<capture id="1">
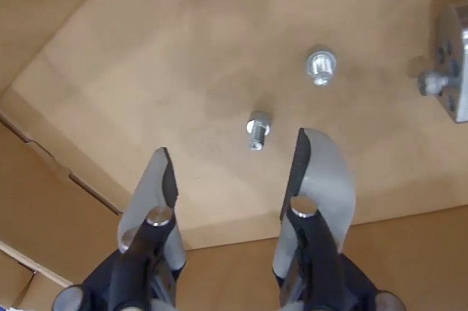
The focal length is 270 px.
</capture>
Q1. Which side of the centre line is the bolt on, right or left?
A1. right

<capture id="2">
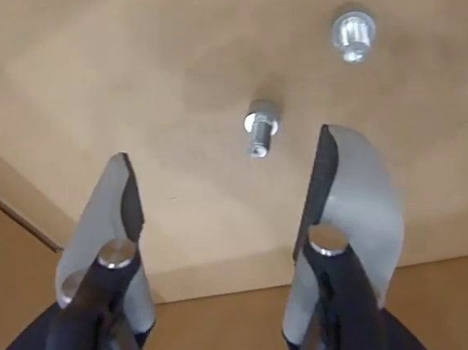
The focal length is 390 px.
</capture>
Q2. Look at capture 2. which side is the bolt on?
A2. right

